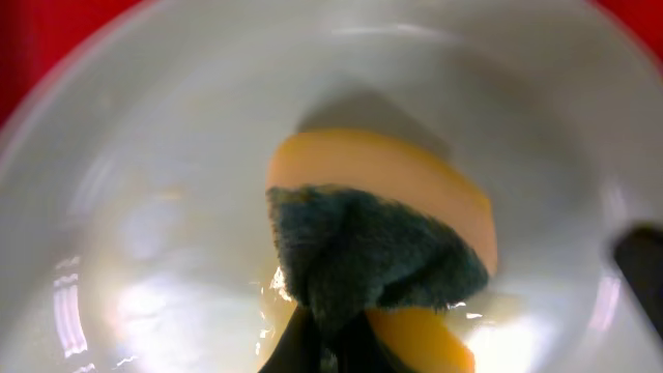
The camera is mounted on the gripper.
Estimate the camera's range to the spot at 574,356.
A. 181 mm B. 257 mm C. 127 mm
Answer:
C
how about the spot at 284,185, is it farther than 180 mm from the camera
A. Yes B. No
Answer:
B
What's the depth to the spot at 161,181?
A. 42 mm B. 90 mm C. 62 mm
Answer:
B
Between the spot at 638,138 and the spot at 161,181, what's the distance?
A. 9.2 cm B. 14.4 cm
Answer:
B
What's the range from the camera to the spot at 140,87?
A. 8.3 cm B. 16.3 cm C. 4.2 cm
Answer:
A
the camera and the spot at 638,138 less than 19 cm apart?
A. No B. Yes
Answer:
B
